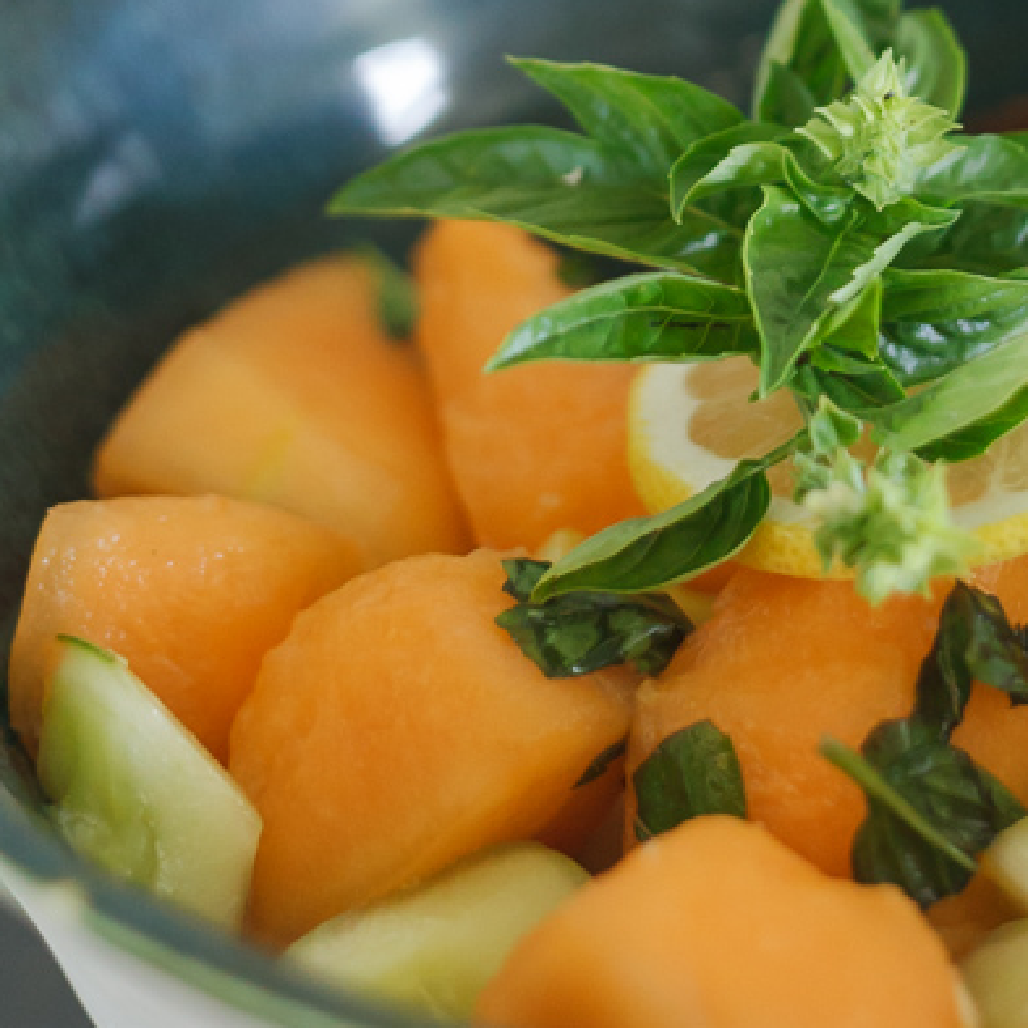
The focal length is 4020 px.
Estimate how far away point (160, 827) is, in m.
0.336
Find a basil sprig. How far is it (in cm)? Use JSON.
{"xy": [825, 260], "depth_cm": 34.2}
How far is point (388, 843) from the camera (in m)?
0.333
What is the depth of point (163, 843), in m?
0.335
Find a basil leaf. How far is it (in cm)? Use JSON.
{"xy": [534, 194], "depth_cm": 36.7}
